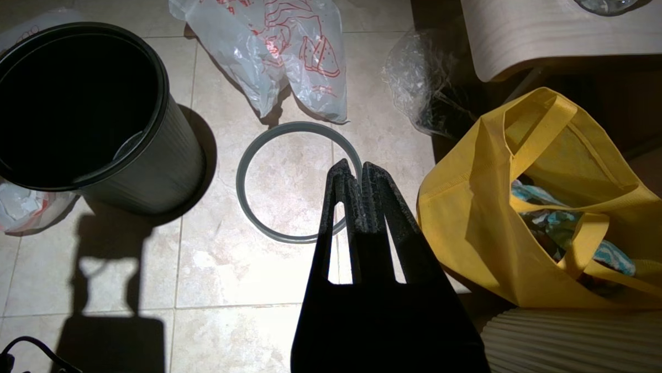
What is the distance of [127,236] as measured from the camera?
671mm

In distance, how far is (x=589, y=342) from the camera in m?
0.348

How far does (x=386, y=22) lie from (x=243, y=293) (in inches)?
26.75

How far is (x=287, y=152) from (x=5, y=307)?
1.872 feet

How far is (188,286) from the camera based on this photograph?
0.651 metres

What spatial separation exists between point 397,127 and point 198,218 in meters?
0.441

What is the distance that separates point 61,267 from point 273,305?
39.6cm

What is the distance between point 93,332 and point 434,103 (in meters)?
0.777

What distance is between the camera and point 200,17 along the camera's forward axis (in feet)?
2.351

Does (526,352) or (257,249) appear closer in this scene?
(526,352)

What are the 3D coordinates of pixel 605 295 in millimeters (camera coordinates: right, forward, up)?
(309, 396, -123)

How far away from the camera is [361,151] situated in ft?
2.405

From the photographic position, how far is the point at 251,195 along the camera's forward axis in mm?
700

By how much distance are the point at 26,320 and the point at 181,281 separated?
26.8cm

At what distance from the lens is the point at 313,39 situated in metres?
0.695

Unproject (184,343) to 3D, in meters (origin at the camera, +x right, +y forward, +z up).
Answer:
(-0.258, 0.625, -0.275)

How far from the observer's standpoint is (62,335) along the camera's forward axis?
61.7 centimetres

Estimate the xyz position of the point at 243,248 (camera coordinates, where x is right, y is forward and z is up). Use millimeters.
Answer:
(-164, 674, -116)

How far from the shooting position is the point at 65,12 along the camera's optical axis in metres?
0.801

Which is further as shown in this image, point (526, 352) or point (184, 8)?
point (184, 8)
